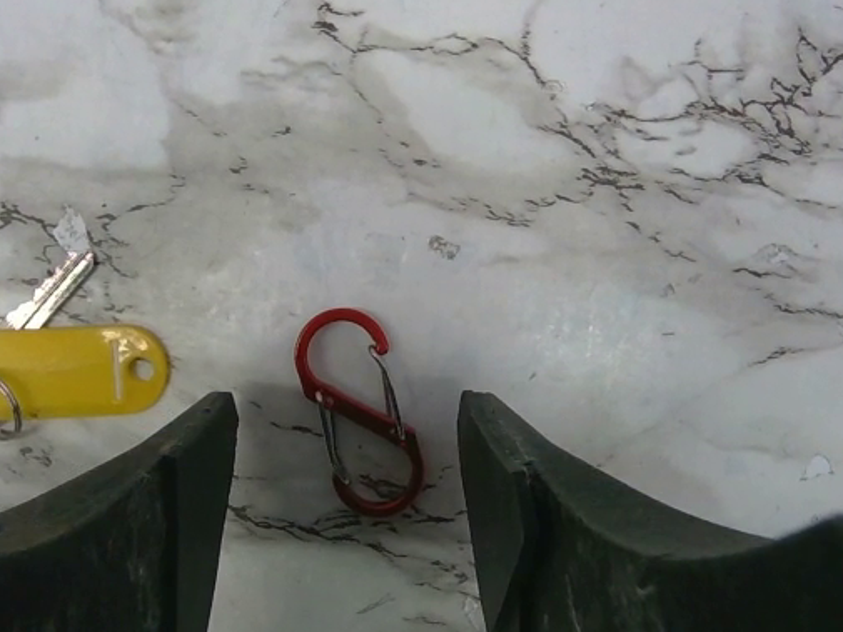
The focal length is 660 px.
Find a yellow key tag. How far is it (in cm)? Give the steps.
Pixel: (79, 371)
Endpoints: (61, 327), (65, 415)
Apparent size = sqrt((65 - 61)**2 + (415 - 327)**2) = 88 px
Physical size ~ 2.1 cm
Depth = focal length * physical size / apparent size = 660 * 2.1 / 88 = 15.8 cm
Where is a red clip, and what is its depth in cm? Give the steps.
Pixel: (386, 424)
Endpoints: (328, 310), (389, 514)
Apparent size = sqrt((389 - 328)**2 + (514 - 310)**2) = 213 px
Physical size ~ 5.2 cm
Depth = focal length * physical size / apparent size = 660 * 5.2 / 213 = 16.1 cm
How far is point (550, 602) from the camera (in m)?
0.08
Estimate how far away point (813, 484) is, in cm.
16.0
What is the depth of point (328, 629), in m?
0.16
